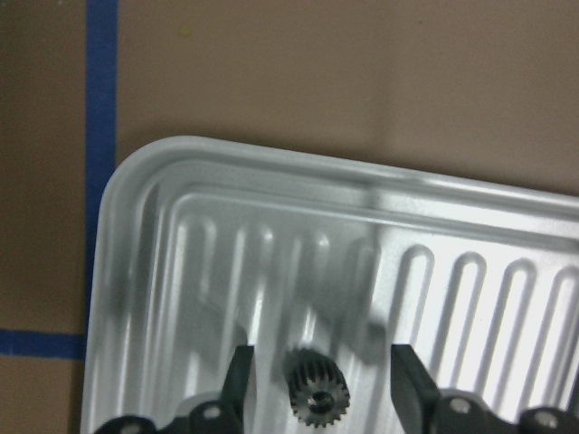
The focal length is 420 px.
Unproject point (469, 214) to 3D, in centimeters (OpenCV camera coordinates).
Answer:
(6.3, 0.0, 15.2)

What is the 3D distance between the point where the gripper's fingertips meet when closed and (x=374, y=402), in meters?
0.024

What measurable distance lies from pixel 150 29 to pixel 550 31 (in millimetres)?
137

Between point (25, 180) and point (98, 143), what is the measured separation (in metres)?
0.028

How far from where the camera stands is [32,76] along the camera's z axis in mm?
135

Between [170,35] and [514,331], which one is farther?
[514,331]

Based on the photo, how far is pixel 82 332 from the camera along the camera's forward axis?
0.151 metres

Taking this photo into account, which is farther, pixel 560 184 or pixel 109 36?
pixel 560 184

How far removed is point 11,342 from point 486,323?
176 millimetres

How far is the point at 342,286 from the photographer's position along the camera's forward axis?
15.3 centimetres

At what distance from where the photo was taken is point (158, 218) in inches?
5.65

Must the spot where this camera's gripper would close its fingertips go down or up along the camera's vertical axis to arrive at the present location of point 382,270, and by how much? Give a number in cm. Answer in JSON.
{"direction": "up", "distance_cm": 3.9}

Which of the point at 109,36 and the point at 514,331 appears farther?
the point at 514,331

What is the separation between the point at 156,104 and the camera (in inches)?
5.50

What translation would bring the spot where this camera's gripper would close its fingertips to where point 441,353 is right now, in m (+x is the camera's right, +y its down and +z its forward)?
(0.045, -0.007, 0.001)

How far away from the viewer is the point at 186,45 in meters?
0.137

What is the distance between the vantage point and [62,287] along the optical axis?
14.8 centimetres

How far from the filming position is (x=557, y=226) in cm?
15.5

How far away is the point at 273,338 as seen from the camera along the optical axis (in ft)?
0.506

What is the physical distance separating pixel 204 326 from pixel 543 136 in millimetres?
141

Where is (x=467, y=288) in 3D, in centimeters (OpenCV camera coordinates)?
(6.5, 2.8, 15.7)

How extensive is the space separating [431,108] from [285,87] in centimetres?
5.2

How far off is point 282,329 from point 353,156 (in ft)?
0.223

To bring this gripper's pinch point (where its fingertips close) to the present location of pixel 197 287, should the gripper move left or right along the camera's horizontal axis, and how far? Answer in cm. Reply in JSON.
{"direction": "left", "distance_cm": 4.5}

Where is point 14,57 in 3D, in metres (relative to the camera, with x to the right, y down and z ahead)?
(-0.090, -0.051, 0.134)
